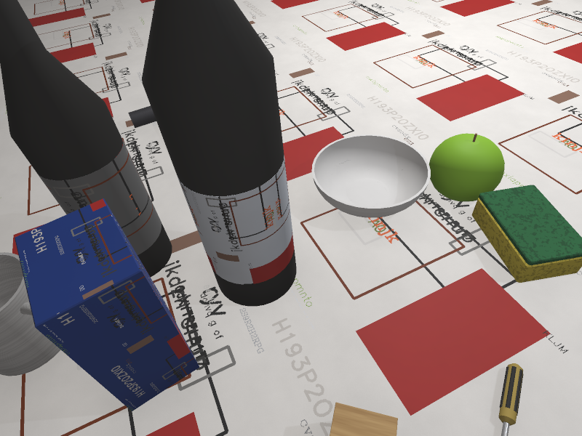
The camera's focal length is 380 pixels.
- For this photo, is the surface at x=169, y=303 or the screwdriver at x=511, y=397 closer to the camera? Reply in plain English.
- The screwdriver at x=511, y=397, I think.
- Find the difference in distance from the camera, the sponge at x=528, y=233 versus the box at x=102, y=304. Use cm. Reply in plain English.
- The sponge at x=528, y=233 is 14.4 cm farther back.
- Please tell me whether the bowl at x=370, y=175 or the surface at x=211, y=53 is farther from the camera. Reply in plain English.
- That's the bowl at x=370, y=175.
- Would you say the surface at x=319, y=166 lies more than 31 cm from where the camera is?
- Yep
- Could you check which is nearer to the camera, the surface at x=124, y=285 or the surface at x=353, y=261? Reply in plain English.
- Looks like the surface at x=124, y=285.
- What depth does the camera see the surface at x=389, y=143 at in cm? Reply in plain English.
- Depth: 50.5 cm.
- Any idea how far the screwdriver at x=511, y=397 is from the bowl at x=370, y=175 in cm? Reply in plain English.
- Somewhere around 29.7 cm.
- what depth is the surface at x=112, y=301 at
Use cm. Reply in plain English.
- I'd say 24.5 cm.
